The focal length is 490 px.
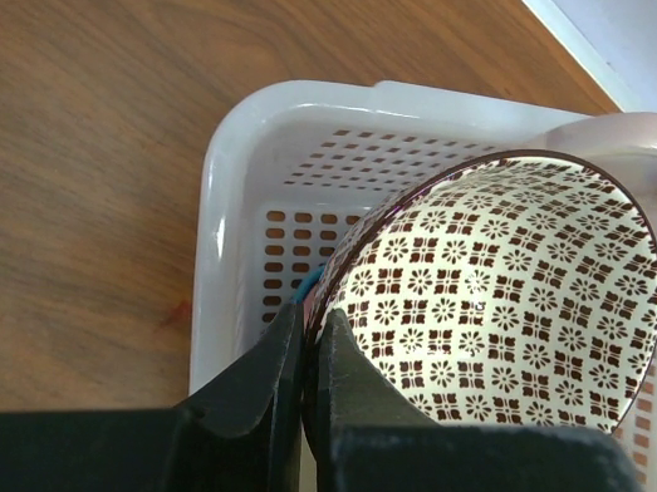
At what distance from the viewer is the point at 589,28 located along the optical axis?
1.170 ft

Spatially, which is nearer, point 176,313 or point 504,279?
point 504,279

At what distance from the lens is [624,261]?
0.509 feet

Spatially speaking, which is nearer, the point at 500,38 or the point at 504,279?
the point at 504,279

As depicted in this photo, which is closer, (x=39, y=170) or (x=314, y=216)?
(x=39, y=170)

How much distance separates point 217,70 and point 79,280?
0.128 meters

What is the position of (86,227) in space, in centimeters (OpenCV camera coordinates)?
(-11.9, -0.9, 24.3)

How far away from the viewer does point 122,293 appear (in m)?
0.251

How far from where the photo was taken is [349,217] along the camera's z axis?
0.289 metres

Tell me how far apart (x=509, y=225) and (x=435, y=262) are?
1.18 inches

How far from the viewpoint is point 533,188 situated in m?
0.156

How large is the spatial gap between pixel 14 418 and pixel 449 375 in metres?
0.170

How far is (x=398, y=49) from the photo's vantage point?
11.74 inches

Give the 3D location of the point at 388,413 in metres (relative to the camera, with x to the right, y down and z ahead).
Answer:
(0.009, 0.025, 0.073)

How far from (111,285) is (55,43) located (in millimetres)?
119

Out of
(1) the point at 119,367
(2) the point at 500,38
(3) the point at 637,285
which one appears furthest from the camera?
(2) the point at 500,38

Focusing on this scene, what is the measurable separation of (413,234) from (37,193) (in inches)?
7.08

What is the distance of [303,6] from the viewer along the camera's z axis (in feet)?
0.899

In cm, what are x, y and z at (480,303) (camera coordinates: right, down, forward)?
(5.9, 2.2, 18.7)

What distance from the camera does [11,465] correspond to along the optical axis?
32 millimetres

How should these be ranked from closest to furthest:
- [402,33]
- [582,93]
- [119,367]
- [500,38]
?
1. [119,367]
2. [402,33]
3. [500,38]
4. [582,93]

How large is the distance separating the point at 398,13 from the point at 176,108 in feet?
0.485

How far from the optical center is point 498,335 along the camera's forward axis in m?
0.184
